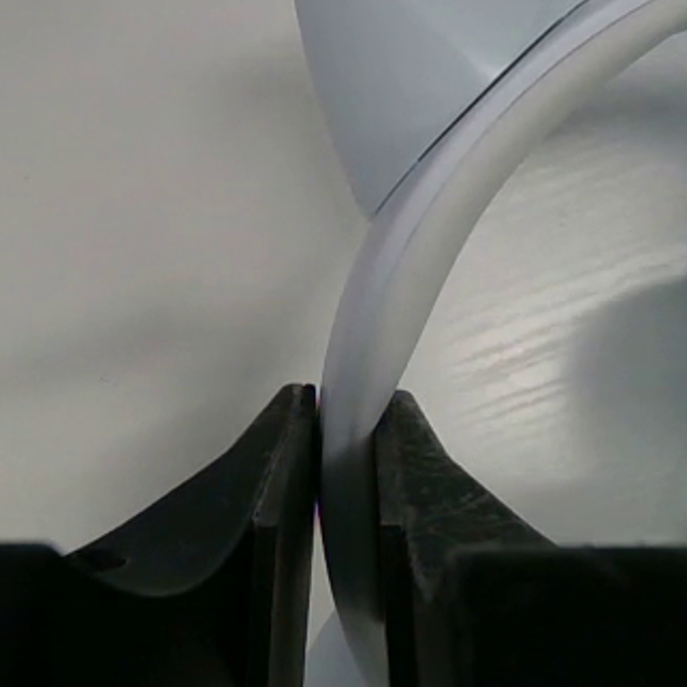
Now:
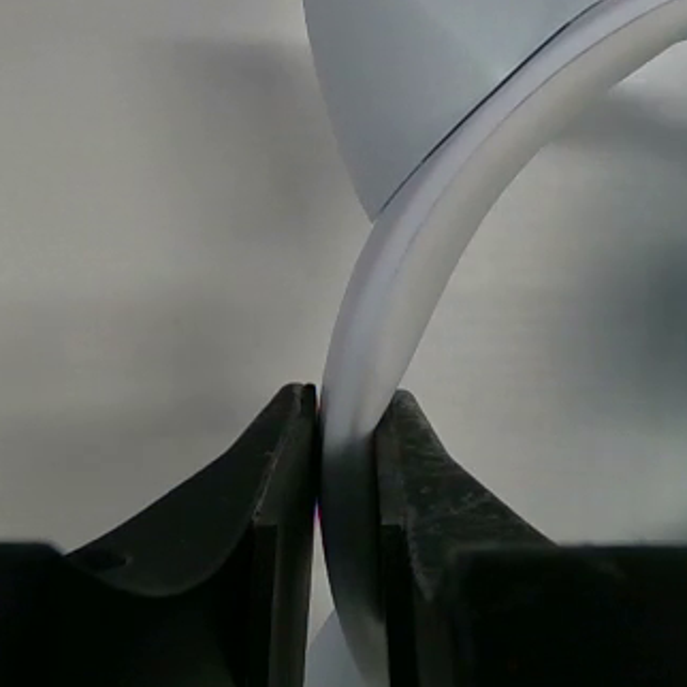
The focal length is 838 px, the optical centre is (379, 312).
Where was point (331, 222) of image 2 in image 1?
[71, 2]
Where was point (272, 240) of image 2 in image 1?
[20, 41]
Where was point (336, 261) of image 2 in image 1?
[92, 41]
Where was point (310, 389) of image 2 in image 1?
on the gripper
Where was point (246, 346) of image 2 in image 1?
[42, 158]
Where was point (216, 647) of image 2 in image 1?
on the gripper
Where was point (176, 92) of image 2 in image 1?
out of view
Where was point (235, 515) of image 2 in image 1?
on the gripper
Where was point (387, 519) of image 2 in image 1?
on the gripper
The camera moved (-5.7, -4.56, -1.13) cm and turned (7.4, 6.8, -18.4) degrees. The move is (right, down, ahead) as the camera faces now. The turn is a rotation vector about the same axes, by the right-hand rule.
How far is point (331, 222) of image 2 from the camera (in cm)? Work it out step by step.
Same point in image 1: (71, 2)
Lens distortion: small
Corrected for the turn = (71, 2) rotated by (-7.4, -6.8, 18.4) degrees = (70, 12)
Shift in x = 70 - 331 = -261 px
Pixels from centre = 70 - 379 = -309 px
Depth = (focal length * move right - pixels from centre * move ahead) / shift = (838 * (-5.7) - (-309) * (-1.13)) / (-261) = (-4776.6 - 349.17) / (-261) = -5125.77 / (-261) = 19.6 cm
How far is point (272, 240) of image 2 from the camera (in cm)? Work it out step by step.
Same point in image 1: (20, 41)
Lens distortion: small
Corrected for the turn = (20, 41) rotated by (-7.4, -6.8, 18.4) degrees = (6, 29)
Shift in x = 6 - 272 = -266 px
Pixels from centre = 6 - 379 = -373 px
Depth = (focal length * move right - pixels from centre * move ahead) / shift = (838 * (-5.7) - (-373) * (-1.13)) / (-266) = (-4776.6 - 421.49) / (-266) = -5198.09 / (-266) = 19.5 cm
